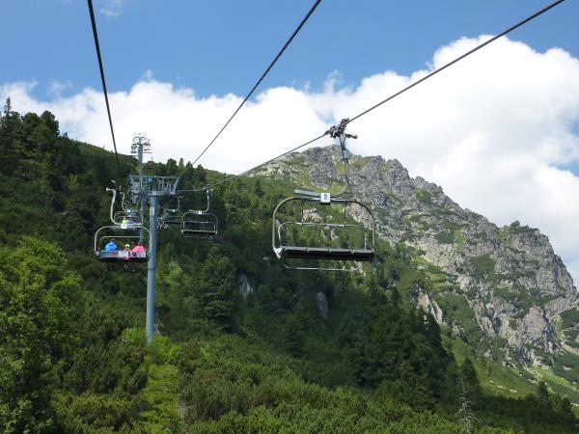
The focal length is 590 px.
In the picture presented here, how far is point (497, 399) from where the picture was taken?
194 feet

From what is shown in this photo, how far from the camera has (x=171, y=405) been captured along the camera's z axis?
2394cm

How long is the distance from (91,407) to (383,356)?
132 feet

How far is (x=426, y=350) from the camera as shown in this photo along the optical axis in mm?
60750

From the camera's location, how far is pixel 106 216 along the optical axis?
5956cm

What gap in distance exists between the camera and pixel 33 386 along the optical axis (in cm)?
1973

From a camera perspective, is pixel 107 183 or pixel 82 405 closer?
pixel 82 405

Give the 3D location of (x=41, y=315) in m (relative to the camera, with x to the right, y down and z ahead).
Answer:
(-9.59, 3.83, 22.91)

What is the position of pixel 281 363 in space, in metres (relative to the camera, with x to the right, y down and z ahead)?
(-0.64, 11.44, 46.25)

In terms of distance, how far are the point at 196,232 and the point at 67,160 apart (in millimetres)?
47063

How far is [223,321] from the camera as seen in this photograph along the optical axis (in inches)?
2484

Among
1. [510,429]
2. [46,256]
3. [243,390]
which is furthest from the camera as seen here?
[510,429]

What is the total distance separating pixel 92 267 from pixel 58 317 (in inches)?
849

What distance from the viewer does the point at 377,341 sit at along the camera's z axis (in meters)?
60.3

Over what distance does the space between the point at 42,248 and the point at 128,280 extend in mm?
17459

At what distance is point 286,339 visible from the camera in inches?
2525

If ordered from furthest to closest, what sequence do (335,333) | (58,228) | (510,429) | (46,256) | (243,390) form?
(335,333)
(58,228)
(510,429)
(46,256)
(243,390)

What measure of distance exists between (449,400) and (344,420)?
1309 inches

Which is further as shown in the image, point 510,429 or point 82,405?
point 510,429

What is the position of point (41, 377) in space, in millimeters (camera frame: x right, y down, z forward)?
(-8390, 5446, 20031)

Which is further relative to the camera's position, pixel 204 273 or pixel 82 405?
pixel 204 273

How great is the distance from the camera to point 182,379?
92.3 ft

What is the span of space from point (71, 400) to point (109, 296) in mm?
20073
